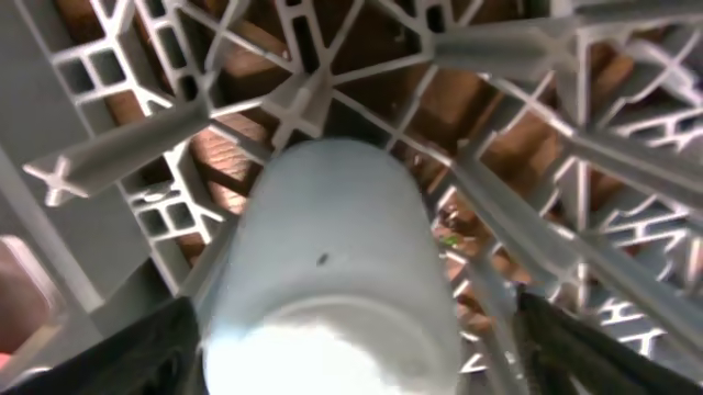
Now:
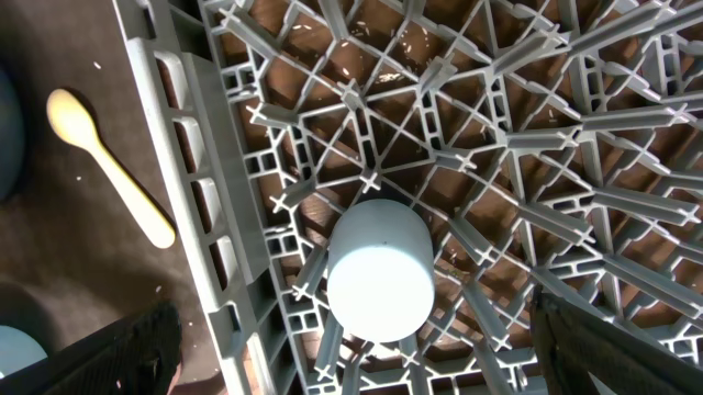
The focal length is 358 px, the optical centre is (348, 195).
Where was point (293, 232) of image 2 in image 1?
[182, 196]
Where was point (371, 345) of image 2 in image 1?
hidden
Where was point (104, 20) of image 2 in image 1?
out of view
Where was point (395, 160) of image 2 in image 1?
[358, 57]
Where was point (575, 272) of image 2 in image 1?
[640, 236]
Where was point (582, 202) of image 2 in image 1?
[679, 126]
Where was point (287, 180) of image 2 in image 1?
[152, 104]
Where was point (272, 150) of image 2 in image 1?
[111, 44]
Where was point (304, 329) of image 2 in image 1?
hidden
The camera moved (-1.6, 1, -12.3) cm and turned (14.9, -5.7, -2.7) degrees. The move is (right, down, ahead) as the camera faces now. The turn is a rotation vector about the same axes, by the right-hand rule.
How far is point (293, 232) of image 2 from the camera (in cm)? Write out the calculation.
Same point in image 1: (182, 196)
Lens distortion: small
With the camera's turn undone = (182, 196) rotated by (-14.9, 5.7, 2.7) degrees = (217, 282)
Disparity in x = 217 − 293 = -76 px
Pixels from centre = 217 − 348 = -131 px
Depth = (focal length × move right − pixels from centre × move ahead) / disparity = (358 × (-1.6) − (-131) × (-12.3)) / (-76) = (-572.8 − 1611.3) / (-76) = -2184.1 / (-76) = 28.7 cm
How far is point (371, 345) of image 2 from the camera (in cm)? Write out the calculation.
Same point in image 1: hidden, so can't triangulate
Depth by eye ≈ 29.6 cm
